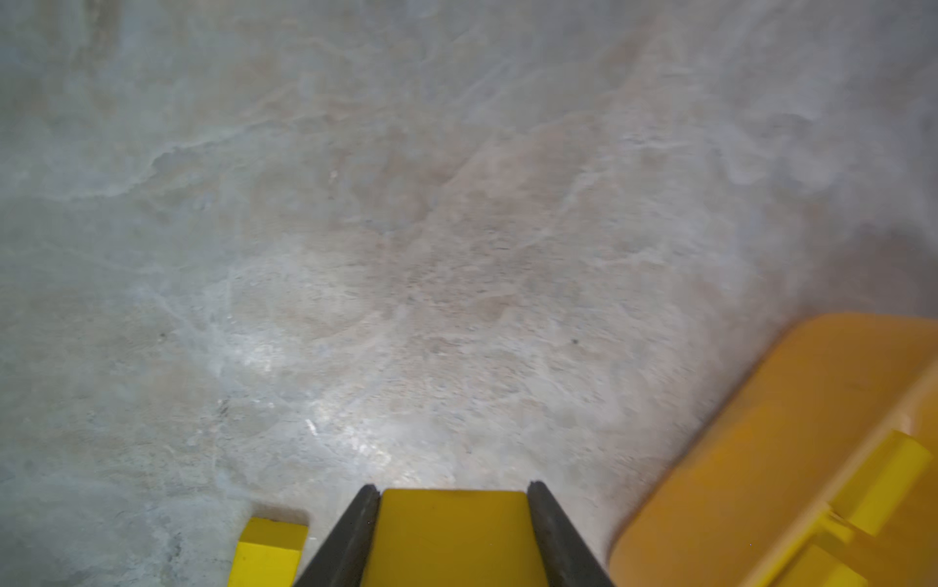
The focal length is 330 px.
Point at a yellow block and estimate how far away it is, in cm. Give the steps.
Position in the image: (454, 539)
Endpoints: (373, 538), (534, 538)
Size in the image = 534 - 373 = 161 px
True size: about 3.7 cm
Distance = focal length * true size / size in the image = 330 * 3.7 / 161 = 7.6 cm
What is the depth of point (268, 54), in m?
0.132
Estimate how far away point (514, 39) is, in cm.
14.5
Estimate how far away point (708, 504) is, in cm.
17.1
